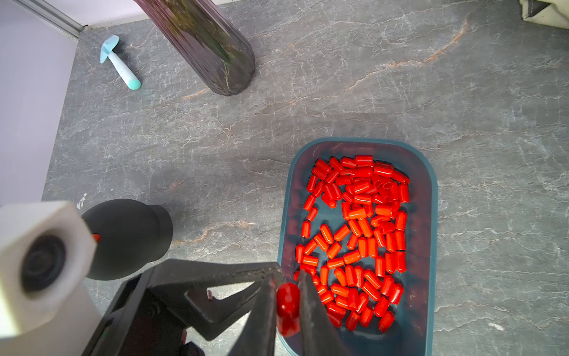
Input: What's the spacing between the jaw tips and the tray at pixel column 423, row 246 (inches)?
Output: 7.8 in.
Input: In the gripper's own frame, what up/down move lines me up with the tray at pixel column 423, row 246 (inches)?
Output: 3.1 in down.
